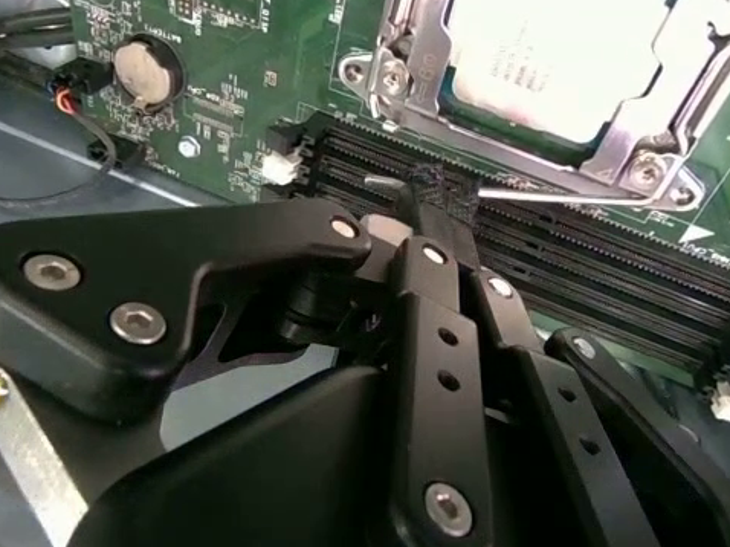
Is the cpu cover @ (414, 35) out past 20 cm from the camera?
no

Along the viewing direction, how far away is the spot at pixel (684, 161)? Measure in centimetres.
15.0

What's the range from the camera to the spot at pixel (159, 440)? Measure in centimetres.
7.2

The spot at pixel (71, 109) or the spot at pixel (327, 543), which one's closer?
spot at pixel (327, 543)

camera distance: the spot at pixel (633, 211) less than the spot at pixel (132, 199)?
yes

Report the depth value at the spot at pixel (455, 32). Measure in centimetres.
14.4

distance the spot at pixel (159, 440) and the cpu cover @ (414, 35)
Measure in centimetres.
11.6

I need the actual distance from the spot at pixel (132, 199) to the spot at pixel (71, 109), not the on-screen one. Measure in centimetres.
3.6

